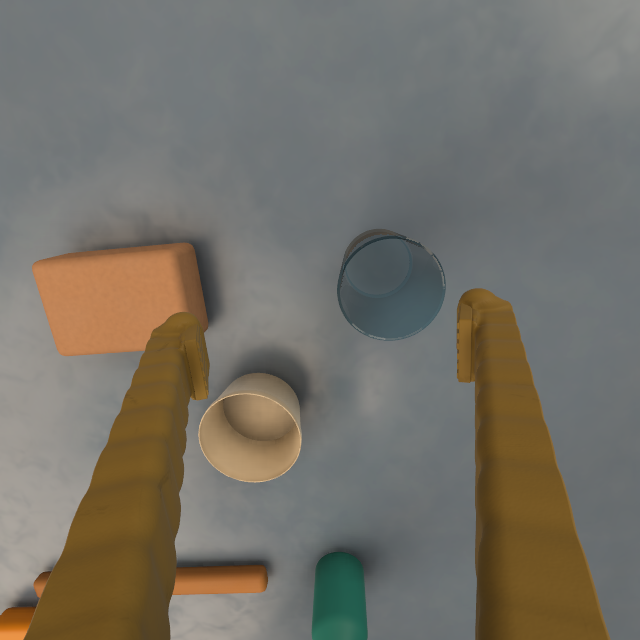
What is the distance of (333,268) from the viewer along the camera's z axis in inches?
15.26

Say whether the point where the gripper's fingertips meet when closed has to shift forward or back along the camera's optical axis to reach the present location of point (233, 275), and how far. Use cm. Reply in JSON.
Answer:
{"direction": "forward", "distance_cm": 16.1}

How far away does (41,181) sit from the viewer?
0.38 metres

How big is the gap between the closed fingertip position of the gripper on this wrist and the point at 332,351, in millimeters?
183

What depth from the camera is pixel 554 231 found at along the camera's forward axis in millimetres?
368

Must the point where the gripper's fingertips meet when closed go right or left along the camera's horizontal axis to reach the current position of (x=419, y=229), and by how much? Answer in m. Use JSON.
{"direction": "right", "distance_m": 0.087}

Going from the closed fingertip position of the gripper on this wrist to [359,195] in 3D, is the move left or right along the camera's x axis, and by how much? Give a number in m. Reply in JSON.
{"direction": "right", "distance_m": 0.030}

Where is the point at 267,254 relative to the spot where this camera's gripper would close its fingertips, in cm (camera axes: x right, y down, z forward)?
(-5.6, -7.0, 15.3)

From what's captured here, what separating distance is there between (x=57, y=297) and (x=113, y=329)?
54 millimetres

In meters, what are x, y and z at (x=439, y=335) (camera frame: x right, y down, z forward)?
(0.119, 0.015, 0.404)

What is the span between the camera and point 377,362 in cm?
41.6

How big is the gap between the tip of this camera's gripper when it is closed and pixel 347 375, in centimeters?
19.6

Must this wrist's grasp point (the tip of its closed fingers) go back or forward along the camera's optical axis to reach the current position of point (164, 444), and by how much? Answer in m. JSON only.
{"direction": "back", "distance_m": 0.114}

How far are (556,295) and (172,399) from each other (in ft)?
1.22

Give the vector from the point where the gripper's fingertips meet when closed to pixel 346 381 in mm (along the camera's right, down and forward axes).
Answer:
(23, 57, 190)

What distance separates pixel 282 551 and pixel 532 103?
1.782ft

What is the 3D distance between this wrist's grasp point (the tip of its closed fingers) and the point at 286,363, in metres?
0.20

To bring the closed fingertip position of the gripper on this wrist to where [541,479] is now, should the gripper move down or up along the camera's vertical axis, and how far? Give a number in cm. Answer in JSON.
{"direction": "down", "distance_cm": 2.7}

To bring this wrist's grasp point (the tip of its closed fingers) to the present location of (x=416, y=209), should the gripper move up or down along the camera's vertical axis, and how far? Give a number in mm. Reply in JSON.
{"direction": "up", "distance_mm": 108}

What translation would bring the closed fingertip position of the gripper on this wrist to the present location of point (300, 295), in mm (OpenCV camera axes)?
(-24, -32, 164)
